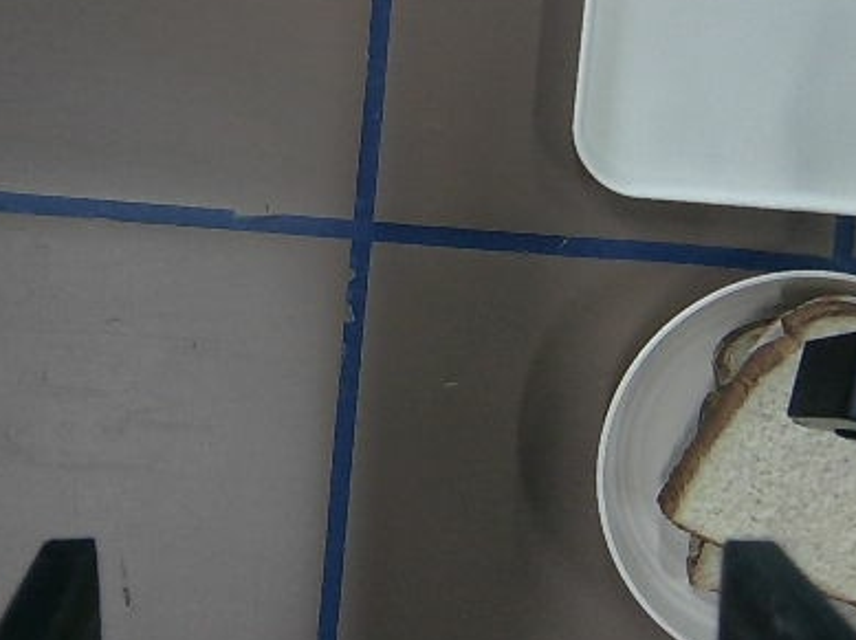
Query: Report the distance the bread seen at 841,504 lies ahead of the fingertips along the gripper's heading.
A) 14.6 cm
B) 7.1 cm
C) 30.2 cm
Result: C
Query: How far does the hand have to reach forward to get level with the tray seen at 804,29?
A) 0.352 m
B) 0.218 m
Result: A
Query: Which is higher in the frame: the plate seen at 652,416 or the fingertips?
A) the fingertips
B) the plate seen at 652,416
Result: B
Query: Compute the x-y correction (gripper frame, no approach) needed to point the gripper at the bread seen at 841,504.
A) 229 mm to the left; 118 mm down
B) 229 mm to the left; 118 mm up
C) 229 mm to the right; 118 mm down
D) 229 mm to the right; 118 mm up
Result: C
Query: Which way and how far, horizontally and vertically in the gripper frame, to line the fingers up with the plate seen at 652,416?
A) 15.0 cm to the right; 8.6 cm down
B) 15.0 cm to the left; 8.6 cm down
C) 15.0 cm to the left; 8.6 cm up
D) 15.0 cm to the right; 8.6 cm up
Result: A
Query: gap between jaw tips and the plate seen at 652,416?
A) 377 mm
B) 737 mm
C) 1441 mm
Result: A
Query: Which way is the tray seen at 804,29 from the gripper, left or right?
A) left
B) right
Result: B
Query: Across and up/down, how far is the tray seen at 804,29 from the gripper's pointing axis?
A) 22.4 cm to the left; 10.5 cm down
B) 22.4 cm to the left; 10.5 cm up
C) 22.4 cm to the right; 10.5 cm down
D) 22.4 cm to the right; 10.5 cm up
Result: D
